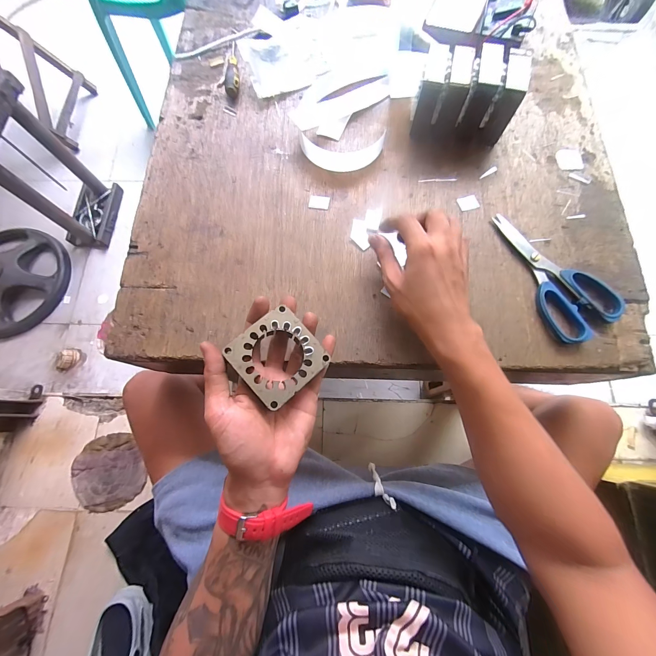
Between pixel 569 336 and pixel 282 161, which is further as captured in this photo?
pixel 282 161

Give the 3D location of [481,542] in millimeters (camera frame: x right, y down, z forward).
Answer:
(194, 270, 380)

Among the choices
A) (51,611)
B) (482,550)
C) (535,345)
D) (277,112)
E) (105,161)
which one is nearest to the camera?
(535,345)

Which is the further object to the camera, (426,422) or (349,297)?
(426,422)

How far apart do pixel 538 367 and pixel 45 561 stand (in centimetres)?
114.5

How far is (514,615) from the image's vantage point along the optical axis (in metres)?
0.369

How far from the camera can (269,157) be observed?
0.425 m

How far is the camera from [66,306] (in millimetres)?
1083

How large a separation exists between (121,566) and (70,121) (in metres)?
1.596

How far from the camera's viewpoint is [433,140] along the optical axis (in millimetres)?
426

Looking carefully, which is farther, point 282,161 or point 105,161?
point 105,161

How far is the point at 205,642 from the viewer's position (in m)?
0.262

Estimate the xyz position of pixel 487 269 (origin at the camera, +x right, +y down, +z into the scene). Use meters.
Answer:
(0.198, -0.073, 0.374)

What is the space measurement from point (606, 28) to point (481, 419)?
2.656 meters

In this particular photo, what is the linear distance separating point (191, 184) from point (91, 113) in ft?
4.582

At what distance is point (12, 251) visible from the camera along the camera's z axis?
3.457 feet

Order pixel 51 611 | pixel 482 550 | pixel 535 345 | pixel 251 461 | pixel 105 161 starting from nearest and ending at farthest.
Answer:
pixel 251 461 → pixel 535 345 → pixel 482 550 → pixel 51 611 → pixel 105 161

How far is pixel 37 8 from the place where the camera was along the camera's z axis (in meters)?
1.269

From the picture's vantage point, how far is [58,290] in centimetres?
107.6

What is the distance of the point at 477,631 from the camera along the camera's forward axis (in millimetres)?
301

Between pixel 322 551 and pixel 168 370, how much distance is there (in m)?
0.309

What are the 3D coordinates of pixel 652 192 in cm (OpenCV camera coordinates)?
(175.5, -73.2, 162.8)

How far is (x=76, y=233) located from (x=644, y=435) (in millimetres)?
1824
